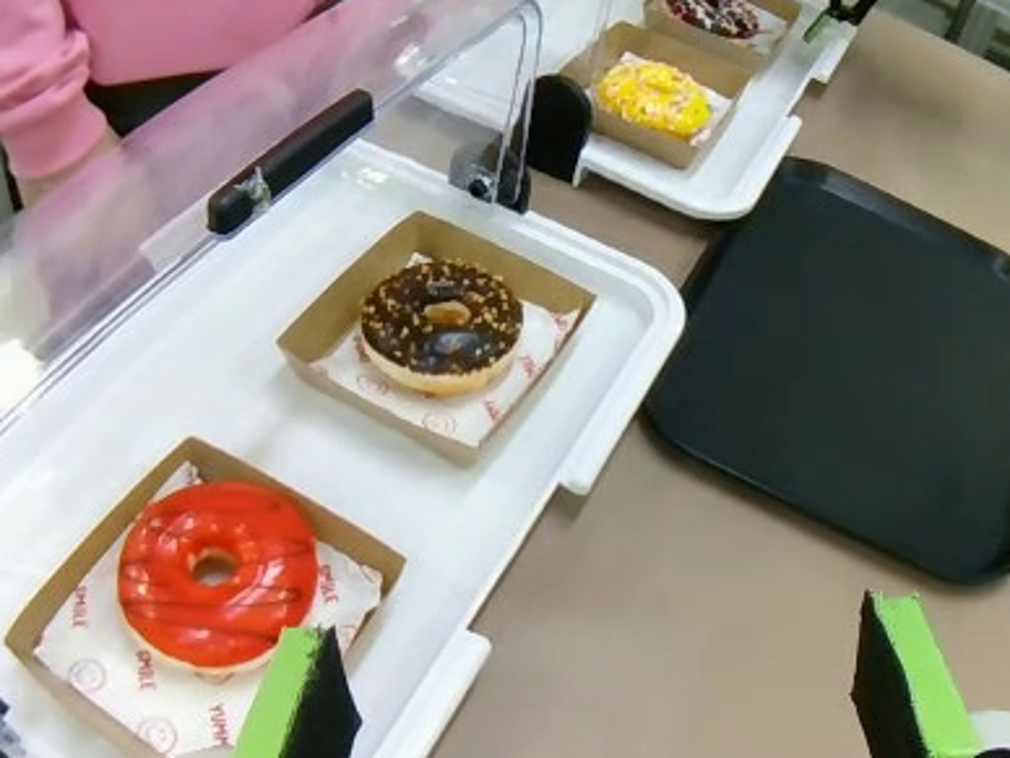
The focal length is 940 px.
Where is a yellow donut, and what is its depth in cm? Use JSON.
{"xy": [649, 95], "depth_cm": 73.6}
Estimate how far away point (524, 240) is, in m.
0.614
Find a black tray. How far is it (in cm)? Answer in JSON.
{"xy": [857, 363], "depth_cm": 62.0}
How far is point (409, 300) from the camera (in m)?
0.548
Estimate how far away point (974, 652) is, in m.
0.477
